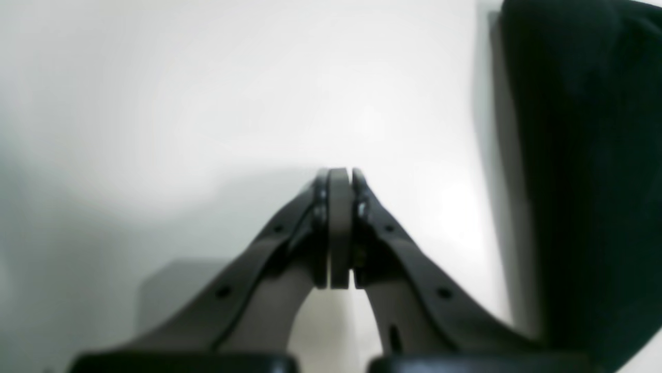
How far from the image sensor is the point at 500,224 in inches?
5.81

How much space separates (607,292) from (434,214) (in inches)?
3.76

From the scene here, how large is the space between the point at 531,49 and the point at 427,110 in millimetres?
63

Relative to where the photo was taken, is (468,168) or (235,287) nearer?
(235,287)

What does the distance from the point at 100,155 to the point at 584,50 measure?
0.24m

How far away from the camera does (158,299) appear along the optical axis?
12.7cm

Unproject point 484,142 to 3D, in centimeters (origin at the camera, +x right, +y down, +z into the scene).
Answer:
(7.8, -2.5, 14.8)

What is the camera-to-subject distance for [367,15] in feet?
0.47

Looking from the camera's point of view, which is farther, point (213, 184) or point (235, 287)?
point (213, 184)

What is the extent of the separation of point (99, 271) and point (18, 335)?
4.1cm

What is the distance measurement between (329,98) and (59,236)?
138 mm

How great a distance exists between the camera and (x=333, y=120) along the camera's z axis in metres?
0.14

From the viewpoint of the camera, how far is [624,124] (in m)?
0.14

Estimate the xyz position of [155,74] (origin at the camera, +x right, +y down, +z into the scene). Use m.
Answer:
(-0.085, -0.053, 0.130)

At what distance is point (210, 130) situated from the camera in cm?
13.2

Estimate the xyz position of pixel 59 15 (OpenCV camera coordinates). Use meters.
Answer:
(-0.128, -0.080, 0.126)

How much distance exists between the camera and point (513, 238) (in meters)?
0.15

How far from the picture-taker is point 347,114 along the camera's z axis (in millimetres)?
140

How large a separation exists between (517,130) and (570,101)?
0.090 ft

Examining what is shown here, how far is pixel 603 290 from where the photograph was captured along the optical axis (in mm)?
140
